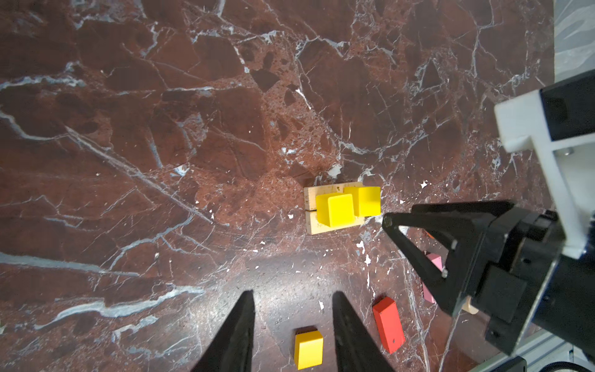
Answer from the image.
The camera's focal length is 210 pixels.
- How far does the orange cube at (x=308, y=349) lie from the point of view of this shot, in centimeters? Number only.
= 24.1
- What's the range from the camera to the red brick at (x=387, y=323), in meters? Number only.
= 0.282
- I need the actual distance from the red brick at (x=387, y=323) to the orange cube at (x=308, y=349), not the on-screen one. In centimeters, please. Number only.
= 11.7
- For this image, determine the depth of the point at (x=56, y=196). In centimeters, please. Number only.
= 17.5
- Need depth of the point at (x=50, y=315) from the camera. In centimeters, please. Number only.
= 17.5
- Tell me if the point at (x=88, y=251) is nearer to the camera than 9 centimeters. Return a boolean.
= false
